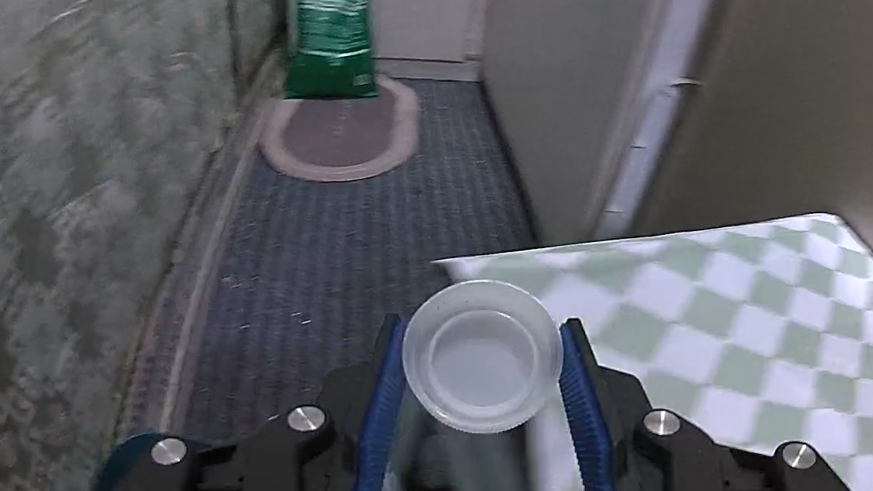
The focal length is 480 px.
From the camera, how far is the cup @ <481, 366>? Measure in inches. approximately 4.7 inches
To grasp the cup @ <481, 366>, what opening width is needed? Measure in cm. approximately 4.1 centimetres
